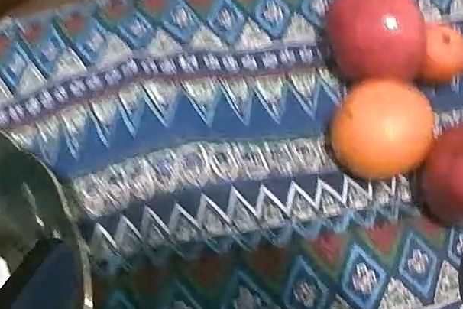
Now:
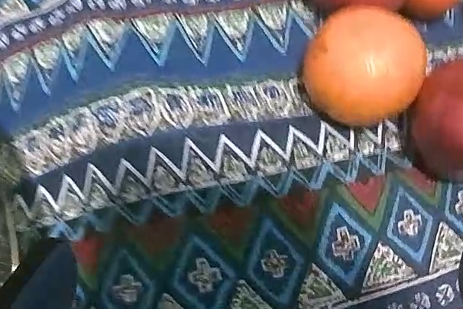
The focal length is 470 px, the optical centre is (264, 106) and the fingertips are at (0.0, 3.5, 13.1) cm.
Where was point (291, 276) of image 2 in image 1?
[319, 304]
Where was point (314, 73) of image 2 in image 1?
[340, 135]
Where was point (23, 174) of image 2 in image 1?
[81, 213]
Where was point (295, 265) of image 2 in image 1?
[322, 295]
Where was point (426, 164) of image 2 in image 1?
[432, 213]
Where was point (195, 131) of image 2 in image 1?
[240, 182]
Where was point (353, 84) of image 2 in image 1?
[372, 145]
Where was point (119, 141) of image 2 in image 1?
[174, 190]
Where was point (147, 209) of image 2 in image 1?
[199, 248]
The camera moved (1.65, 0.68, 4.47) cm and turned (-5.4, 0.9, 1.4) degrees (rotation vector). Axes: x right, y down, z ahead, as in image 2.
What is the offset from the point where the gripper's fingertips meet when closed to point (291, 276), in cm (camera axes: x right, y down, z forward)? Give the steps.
Match in image 1: (319, 304)
Lens distortion: too large to triangulate
Estimated depth ≈ 21.1 cm
Right of the camera ≈ 1.3 cm
Down from the camera ≈ 8.0 cm
From the fingertips = (right, down, depth) − fingertips = (1.3, 8.0, 21.1) − (0.0, 3.5, 13.1) = (1.3, 4.5, 8.0) cm
Is that point where the fingertips would close? no
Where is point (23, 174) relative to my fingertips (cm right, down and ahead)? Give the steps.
Match in image 1: (81, 213)
Lens distortion: too large to triangulate
Estimated depth ≈ 23.8 cm
Right of the camera ≈ -13.6 cm
Down from the camera ≈ 3.8 cm
From the fingertips = (right, down, depth) − fingertips = (-13.6, 3.8, 23.8) − (0.0, 3.5, 13.1) = (-13.6, 0.3, 10.7) cm
Is that point where the fingertips would close? no
